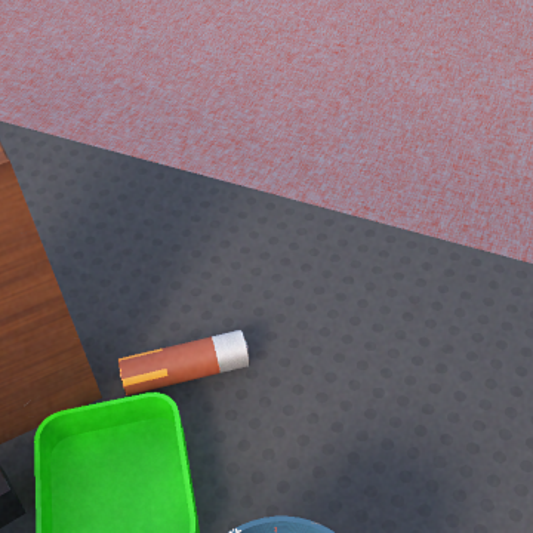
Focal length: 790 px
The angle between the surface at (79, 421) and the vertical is 0 deg.
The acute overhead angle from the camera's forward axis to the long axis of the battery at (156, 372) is 79 deg.
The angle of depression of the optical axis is 49 deg.
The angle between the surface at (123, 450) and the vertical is 90 deg.
